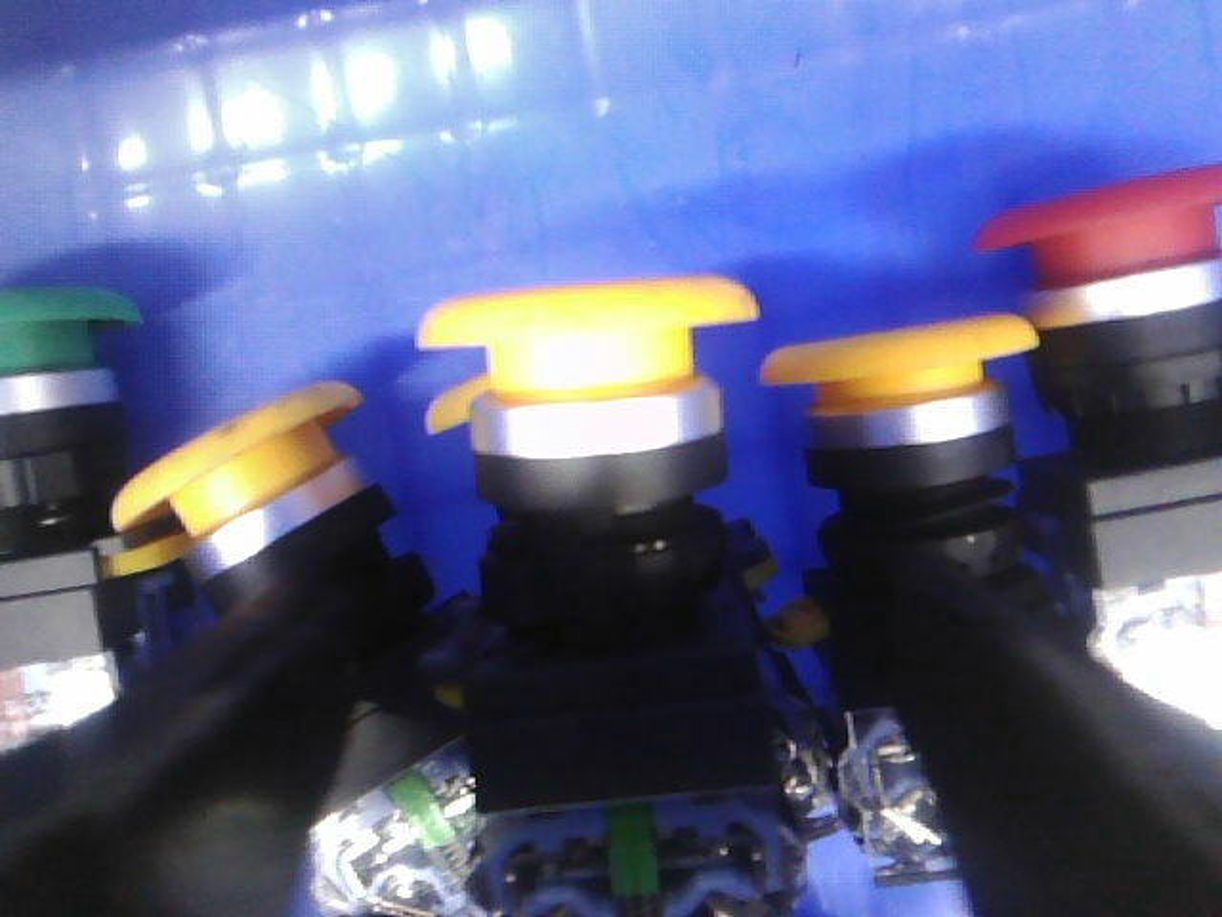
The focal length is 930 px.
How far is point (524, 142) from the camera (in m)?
0.160
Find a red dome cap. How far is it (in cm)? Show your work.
Pixel: (1142, 224)
Endpoints: (1095, 190), (1112, 276)
Span in pixels = √((1112 − 1095)² + (276 − 190)²) = 88 px
True span ≈ 1.2 cm
Depth = focal length × true span ÷ span in pixels = 930 × 1.2 ÷ 88 = 12.7 cm
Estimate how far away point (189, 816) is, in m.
0.075
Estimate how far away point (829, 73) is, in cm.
15.6
